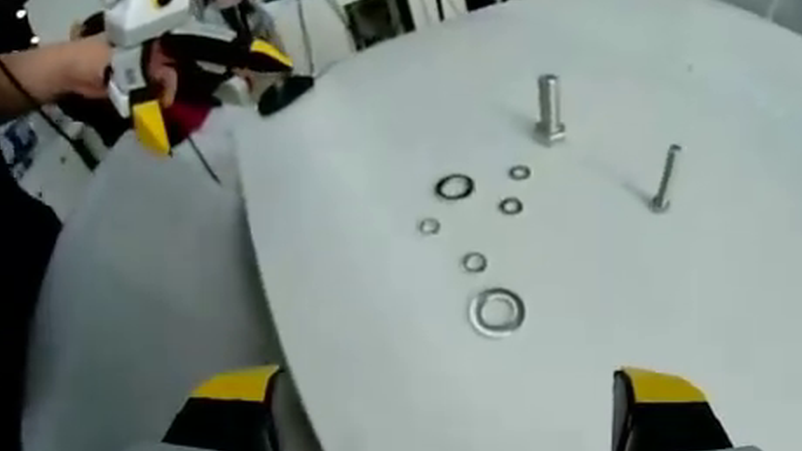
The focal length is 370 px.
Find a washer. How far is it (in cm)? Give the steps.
Location: (496, 310)
Edge pixels: (468, 312), (523, 312)
Span in pixels = 523 - 468 = 55 px
Actual span ≈ 3.6 cm
Depth = focal length · actual span / span in pixels = 370 · 3.6 / 55 = 24.2 cm
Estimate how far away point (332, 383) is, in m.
0.21
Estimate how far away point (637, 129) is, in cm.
32.8
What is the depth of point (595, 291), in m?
0.22
